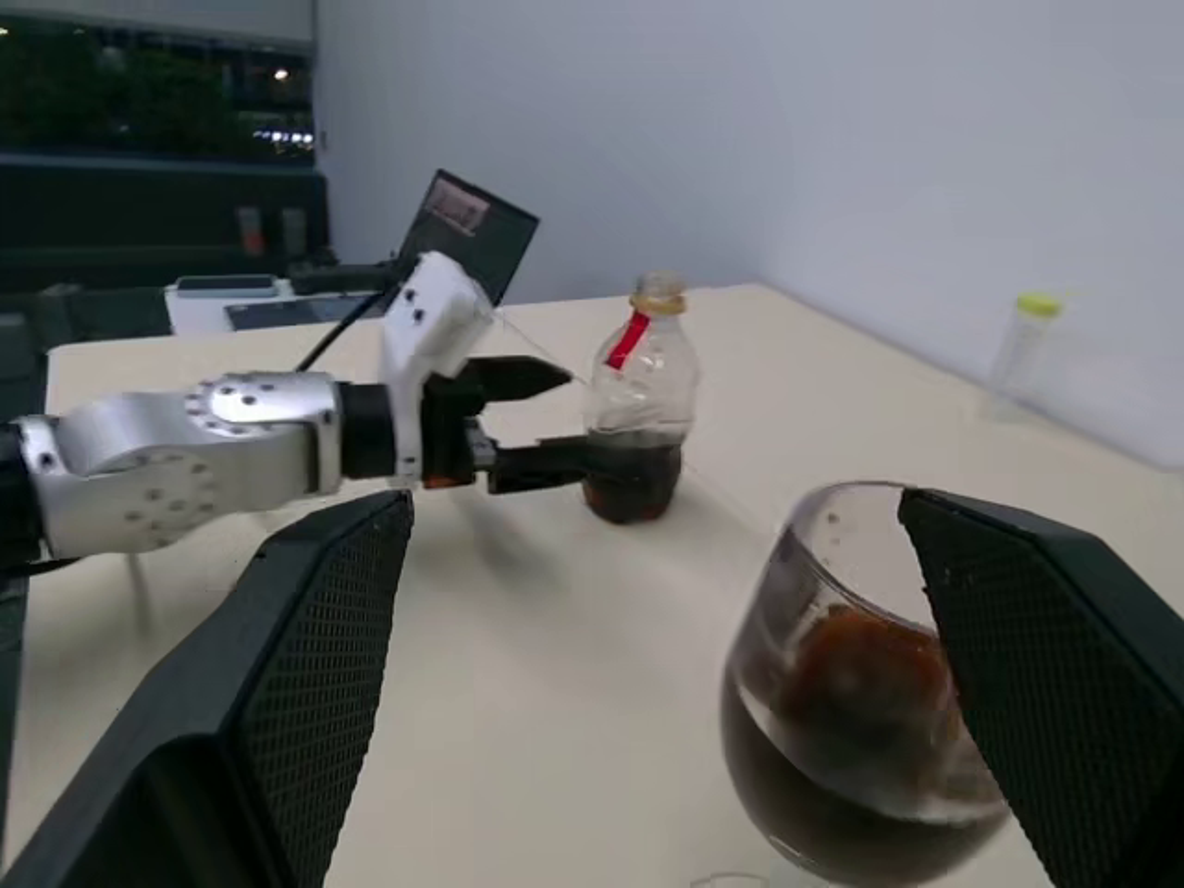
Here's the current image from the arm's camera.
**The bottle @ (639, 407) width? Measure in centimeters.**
6.5 cm

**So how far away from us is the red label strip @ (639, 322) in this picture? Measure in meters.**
Approximately 0.424 m.

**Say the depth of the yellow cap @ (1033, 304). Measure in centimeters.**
About 67.5 cm from the camera.

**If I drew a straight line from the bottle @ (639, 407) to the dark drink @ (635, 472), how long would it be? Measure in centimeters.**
approx 3.9 cm

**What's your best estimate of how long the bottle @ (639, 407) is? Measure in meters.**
Estimated 0.150 m.

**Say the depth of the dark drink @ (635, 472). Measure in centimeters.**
About 43.3 cm.

